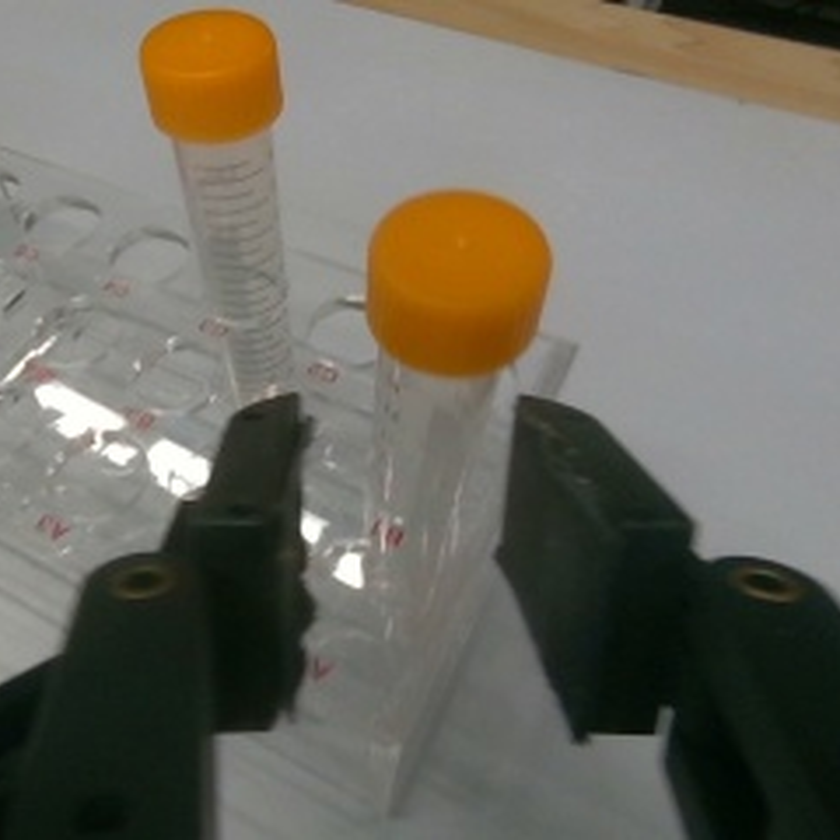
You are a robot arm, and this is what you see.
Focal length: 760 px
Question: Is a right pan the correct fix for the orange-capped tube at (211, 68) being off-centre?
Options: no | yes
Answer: no

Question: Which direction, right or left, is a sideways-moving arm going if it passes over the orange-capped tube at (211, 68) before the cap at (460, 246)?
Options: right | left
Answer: right

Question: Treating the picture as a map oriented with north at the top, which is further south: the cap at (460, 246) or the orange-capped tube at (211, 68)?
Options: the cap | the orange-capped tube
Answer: the cap

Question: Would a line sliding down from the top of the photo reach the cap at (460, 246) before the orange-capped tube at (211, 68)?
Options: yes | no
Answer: no

